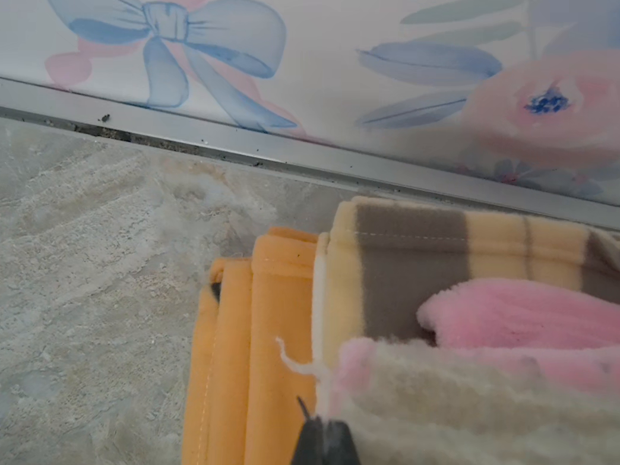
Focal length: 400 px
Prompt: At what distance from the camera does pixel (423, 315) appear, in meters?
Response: Approximately 0.192 meters.

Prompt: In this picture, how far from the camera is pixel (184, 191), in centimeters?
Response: I'd estimate 31.1 centimeters.

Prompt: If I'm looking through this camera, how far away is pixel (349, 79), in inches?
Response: The depth is 10.8 inches.

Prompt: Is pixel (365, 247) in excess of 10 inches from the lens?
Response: no

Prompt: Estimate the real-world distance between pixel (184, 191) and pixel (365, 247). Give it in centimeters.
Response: I get 16.4 centimeters.

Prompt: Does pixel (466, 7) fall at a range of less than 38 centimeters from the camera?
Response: yes

